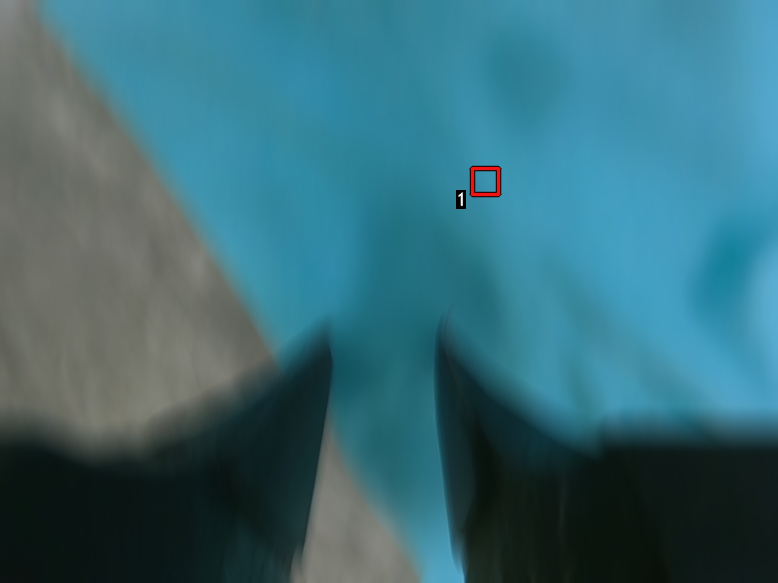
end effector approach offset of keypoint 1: 3 centimetres
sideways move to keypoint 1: Right by 3 centimetres
